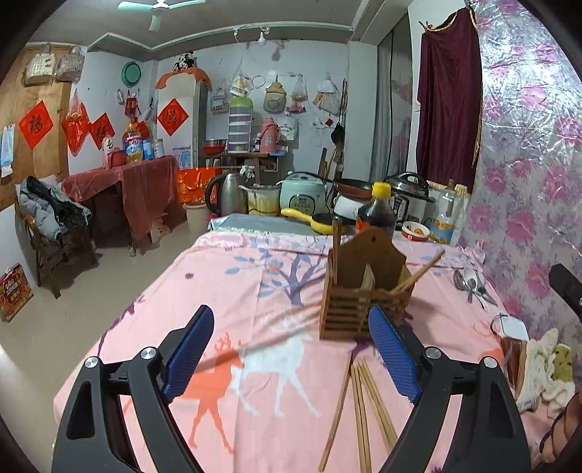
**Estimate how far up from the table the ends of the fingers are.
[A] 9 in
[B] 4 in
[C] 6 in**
A

